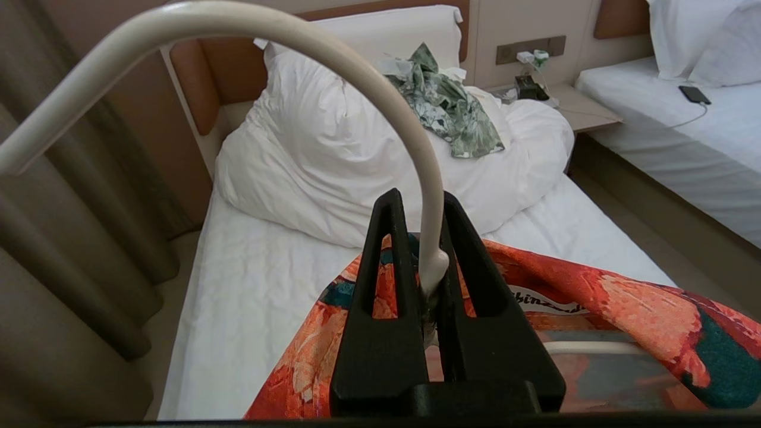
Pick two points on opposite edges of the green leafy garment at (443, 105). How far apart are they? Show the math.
Actual span ~ 34.5 cm
Edges: (402, 60), (487, 153)
Span in pixels = sqrt((487 - 402)**2 + (153 - 60)**2) = 126 px
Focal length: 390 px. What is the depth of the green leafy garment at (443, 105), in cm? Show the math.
Distance from the camera = focal length * actual span / span in pixels = 390 * 34.5 / 126 = 106.8 cm
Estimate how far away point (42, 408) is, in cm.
104.2
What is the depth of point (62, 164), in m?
1.366
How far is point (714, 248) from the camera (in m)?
1.518
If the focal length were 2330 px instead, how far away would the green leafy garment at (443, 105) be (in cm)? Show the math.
Distance from the camera = focal length * actual span / span in pixels = 2330 * 34.5 / 126 = 638.0 cm
